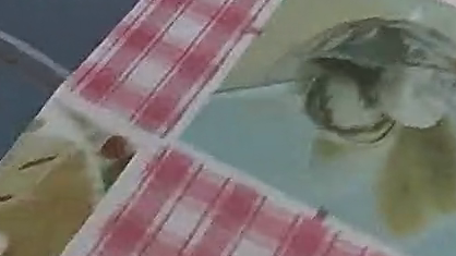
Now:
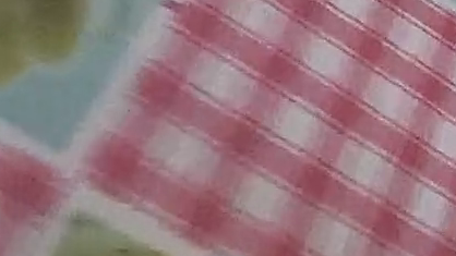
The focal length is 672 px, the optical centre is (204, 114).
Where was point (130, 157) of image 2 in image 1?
out of view
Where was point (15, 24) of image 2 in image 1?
[415, 184]
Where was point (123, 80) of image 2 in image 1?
out of view
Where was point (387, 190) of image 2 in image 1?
out of view
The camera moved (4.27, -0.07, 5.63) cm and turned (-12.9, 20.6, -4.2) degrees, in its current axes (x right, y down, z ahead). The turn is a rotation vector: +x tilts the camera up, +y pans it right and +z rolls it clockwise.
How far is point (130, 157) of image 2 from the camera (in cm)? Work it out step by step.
Match in image 1: out of view, so can't triangulate
Estimated depth ≈ 18.2 cm
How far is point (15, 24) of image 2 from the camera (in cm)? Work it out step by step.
Match in image 1: (415, 184)
Lens distortion: too large to triangulate
Estimated depth ≈ 18.5 cm
